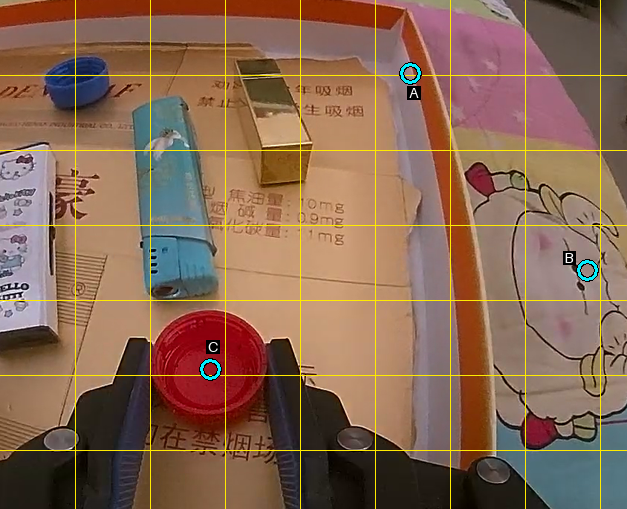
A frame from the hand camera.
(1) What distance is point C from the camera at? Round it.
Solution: Its depth is about 12cm.
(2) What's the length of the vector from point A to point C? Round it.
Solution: It comes to 15cm.
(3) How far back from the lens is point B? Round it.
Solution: Roughly 17cm from the viewpoint.
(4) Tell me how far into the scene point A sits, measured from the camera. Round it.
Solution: About 19cm from the camera.
